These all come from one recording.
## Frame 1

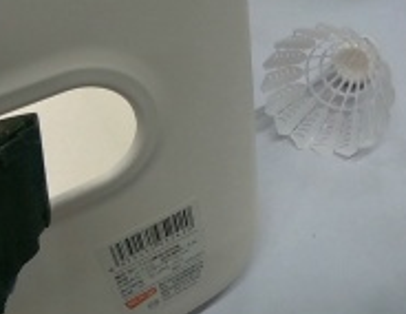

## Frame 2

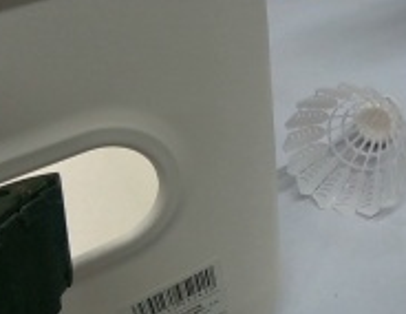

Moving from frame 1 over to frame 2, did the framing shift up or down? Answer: up
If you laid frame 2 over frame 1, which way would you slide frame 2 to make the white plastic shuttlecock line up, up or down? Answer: up
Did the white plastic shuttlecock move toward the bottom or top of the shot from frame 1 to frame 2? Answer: bottom
